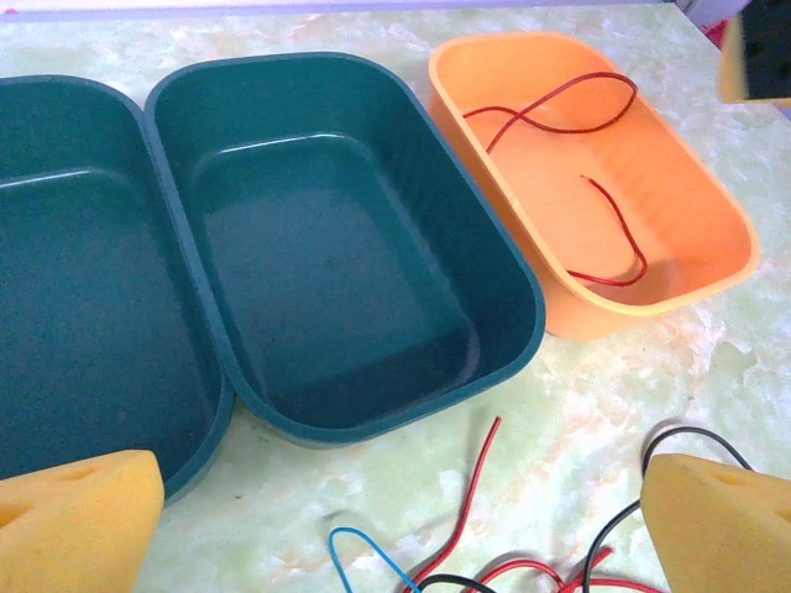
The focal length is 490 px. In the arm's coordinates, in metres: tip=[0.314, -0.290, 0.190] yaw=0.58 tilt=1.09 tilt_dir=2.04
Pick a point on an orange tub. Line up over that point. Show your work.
Orange tub: at (693, 234)
Going straight down, the gripper lands at: (328, 540)
Gap right in the picture ≈ 0.241 m
Gap up in the picture ≈ 0.204 m
Picture right, in the arm's axes = (cos(yaw), sin(yaw)) = (cos(0.58), sin(0.58)) = (0.836, 0.548)
Picture up, in the arm's axes = (-sin(yaw), cos(yaw)) = (-0.548, 0.836)
Move = gap right × picture right + gap up × picture up = 0.241 × (0.836, 0.548) + 0.204 × (-0.548, 0.836) = (0.090, 0.303) m
Goal = tip + move = (0.314, -0.290) + (0.090, 0.303) = (0.404, 0.013) m
Length of the move = √(0.090² + 0.303²) = 0.316 m
Lined up before the move (within 0.02 m)? 0.316 ≥ 0.02, so no
